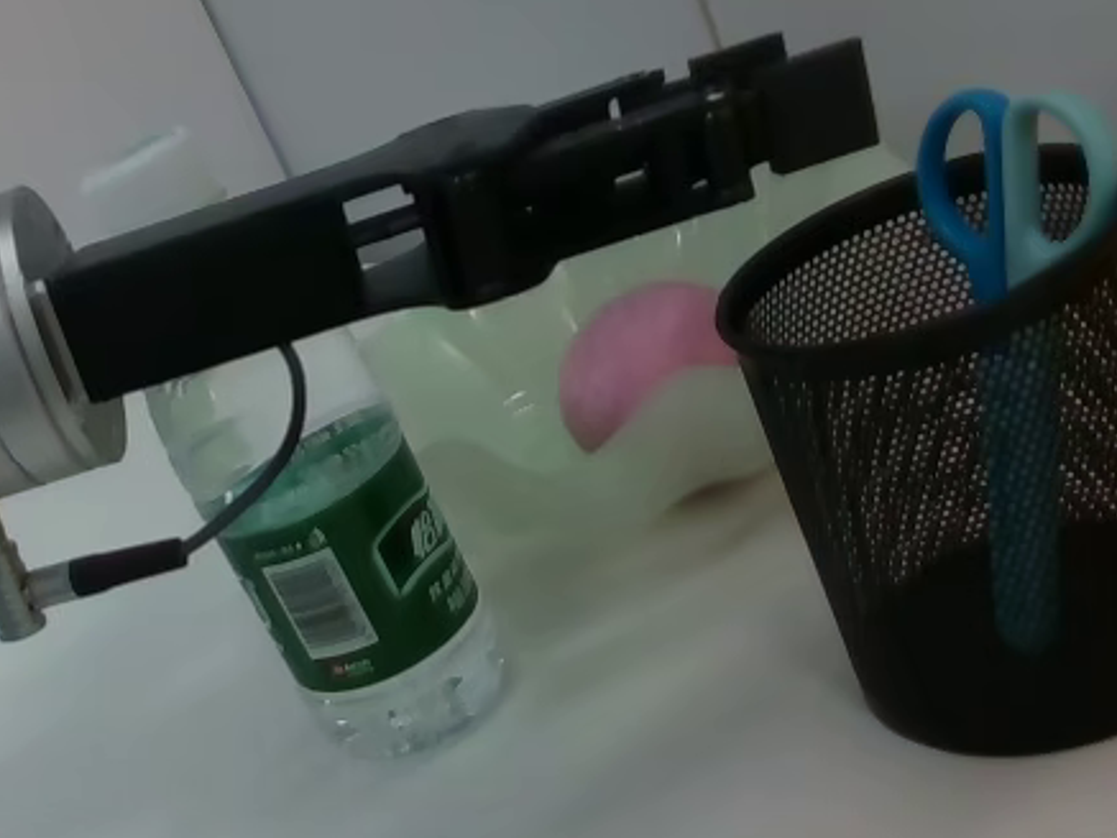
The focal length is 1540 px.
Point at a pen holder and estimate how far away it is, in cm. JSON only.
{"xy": [954, 509], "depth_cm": 31.0}
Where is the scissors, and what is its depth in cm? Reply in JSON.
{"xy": [1018, 203], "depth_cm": 31.9}
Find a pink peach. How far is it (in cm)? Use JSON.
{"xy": [645, 379], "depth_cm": 47.0}
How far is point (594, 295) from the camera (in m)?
0.606
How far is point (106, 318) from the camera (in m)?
0.291
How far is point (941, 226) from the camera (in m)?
0.339
